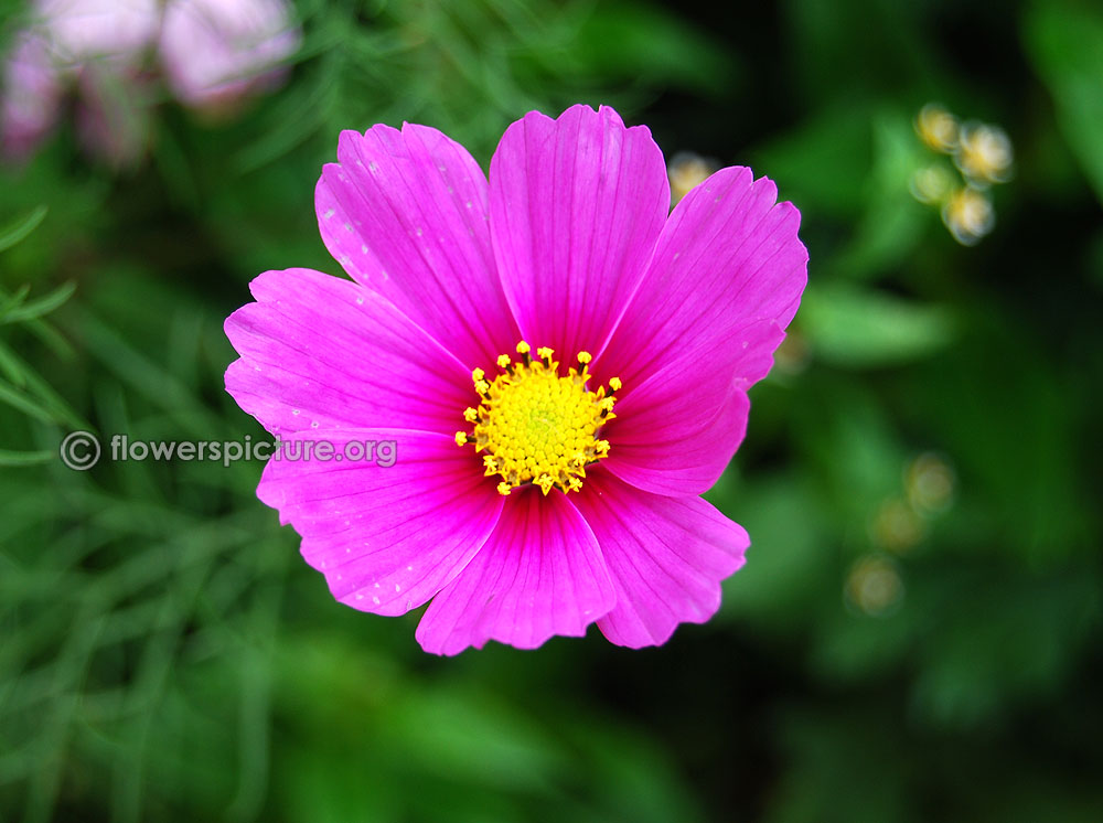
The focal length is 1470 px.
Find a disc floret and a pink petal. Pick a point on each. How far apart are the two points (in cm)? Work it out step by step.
Disc floret: pixel (539, 420), depth ≈ 18.0 cm
Pink petal: pixel (574, 223), depth ≈ 17.3 cm
Difference in the image plane ≈ 2.4 cm
Depth difference = 18.0 − 17.3 = 0.7 cm
Distance = √(difference in the image plane² + depth difference²) = √(2.4² + 0.7²) = 2.5 cm
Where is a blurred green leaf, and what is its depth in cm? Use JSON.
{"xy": [871, 327], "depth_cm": 22.9}
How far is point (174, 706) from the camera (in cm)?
24.7
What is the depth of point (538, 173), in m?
0.17
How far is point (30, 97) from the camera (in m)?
0.24
